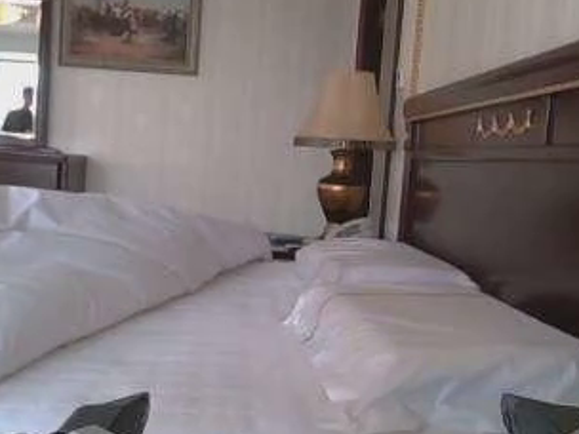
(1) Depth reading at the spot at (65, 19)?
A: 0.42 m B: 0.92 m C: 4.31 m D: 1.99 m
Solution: C: 4.31 m
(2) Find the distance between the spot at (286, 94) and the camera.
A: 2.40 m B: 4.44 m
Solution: B: 4.44 m
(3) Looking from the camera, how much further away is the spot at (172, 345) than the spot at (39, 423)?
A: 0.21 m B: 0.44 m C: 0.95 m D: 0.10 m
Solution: B: 0.44 m
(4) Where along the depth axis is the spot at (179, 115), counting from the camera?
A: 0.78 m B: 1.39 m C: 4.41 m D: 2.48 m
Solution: C: 4.41 m
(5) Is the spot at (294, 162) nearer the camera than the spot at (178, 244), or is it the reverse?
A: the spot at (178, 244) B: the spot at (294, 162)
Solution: A: the spot at (178, 244)
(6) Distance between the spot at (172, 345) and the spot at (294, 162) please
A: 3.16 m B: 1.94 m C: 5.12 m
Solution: A: 3.16 m
